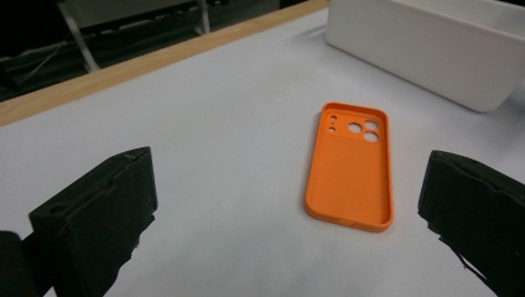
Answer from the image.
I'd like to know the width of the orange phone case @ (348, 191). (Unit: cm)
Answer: 7.6 centimeters.
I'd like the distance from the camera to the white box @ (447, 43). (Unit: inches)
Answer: 12.4 inches.
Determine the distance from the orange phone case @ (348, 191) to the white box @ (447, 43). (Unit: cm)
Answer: 22.3 centimeters.
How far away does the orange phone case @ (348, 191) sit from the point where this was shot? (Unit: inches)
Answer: 9.9 inches.
